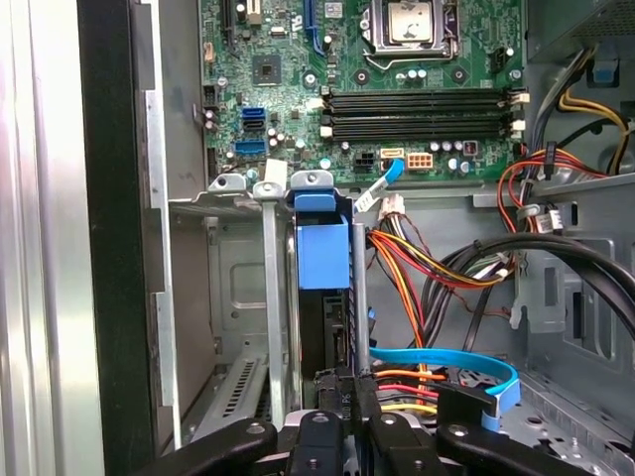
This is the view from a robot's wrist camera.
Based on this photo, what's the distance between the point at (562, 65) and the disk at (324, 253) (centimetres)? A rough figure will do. 29
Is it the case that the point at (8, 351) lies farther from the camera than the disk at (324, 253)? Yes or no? yes
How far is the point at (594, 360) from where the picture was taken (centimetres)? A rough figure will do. 24
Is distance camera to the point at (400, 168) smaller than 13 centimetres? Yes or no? no
